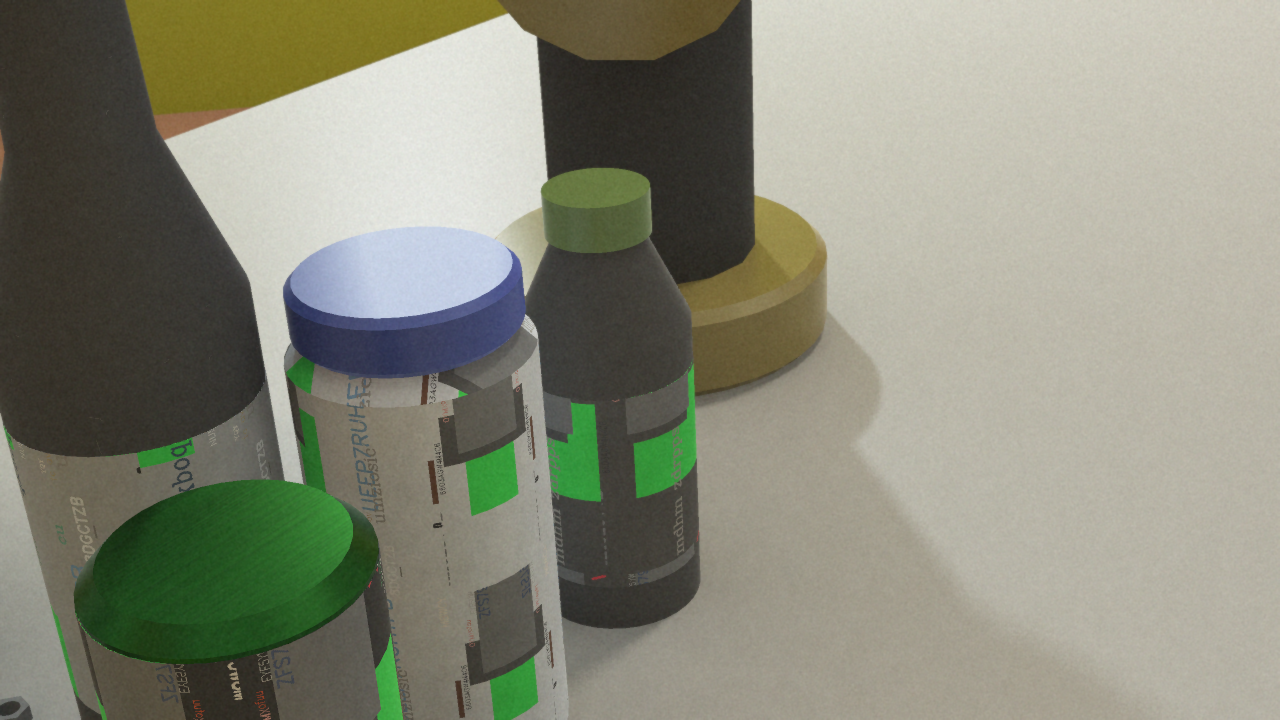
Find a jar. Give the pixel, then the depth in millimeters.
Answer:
(437, 458), 365 millimeters

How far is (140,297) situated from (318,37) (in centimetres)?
271.6

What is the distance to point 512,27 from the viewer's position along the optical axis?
105.8cm

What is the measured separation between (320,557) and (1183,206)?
0.564 meters

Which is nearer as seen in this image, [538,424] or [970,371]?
[538,424]

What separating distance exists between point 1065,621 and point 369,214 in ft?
1.398

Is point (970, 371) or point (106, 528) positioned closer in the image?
point (106, 528)

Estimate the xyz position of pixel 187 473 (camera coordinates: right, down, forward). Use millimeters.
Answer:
(-101, 25, 359)

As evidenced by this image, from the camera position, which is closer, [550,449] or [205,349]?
[205,349]

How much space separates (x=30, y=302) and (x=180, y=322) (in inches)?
1.22

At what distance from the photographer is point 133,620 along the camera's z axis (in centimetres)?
26.5

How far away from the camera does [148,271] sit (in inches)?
13.49

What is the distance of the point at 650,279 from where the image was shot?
1.443 feet

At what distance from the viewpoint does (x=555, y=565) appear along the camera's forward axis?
1.347 feet

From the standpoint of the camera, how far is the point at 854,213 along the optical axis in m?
0.751

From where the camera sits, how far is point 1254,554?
0.495 meters

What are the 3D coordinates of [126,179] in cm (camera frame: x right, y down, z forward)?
(-10.9, -3.8, 34.0)

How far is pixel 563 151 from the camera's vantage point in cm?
59.7
